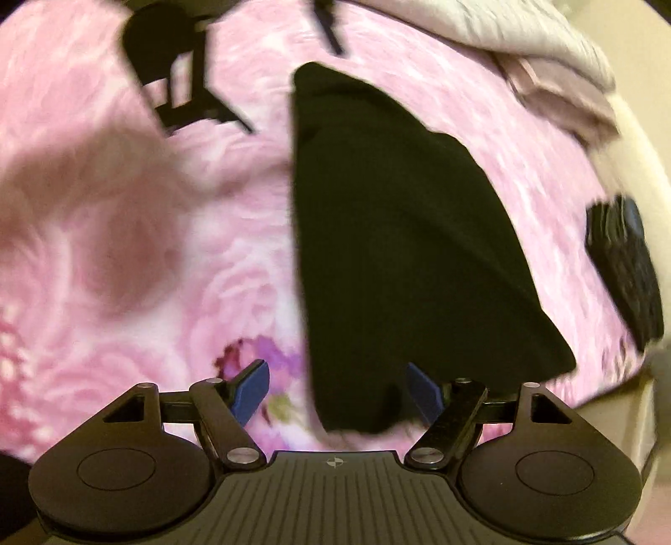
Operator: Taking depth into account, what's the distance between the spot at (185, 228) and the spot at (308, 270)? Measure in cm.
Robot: 10.8
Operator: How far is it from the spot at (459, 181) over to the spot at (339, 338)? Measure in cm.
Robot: 23.6
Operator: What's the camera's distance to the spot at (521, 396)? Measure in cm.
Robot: 7.5
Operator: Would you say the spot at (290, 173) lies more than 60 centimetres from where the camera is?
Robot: No.
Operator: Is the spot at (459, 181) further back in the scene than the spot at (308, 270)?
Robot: Yes.
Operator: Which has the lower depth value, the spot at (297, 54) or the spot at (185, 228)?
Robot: spot at (185, 228)
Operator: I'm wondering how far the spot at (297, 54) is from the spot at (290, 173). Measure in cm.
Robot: 25.4
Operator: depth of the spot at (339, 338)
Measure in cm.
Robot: 23.5
